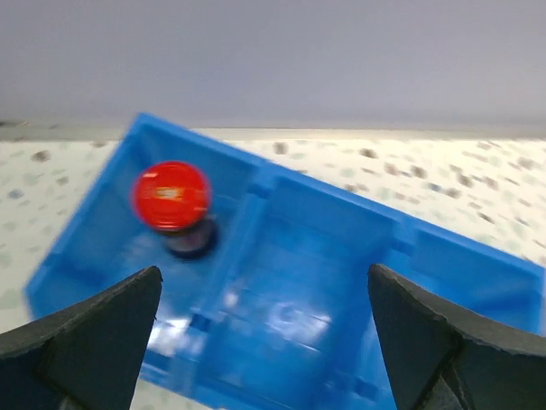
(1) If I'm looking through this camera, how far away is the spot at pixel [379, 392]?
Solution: Along the camera's viewing axis, the spot at pixel [379, 392] is 29.1 cm out.
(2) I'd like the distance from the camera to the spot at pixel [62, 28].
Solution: The spot at pixel [62, 28] has a depth from the camera of 35.7 cm.
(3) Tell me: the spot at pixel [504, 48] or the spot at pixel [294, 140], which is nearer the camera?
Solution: Depth-wise, of the spot at pixel [504, 48] and the spot at pixel [294, 140], the nearer is the spot at pixel [504, 48].
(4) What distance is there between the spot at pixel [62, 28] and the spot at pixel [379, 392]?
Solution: The spot at pixel [62, 28] and the spot at pixel [379, 392] are 45.4 cm apart.
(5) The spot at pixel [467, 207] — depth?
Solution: The distance between the lens and the spot at pixel [467, 207] is 48.9 cm.
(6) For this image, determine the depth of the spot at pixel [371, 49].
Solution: The distance from the camera to the spot at pixel [371, 49] is 39.3 cm.
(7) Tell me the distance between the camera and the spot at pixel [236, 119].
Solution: From the lens, the spot at pixel [236, 119] is about 50.9 cm away.
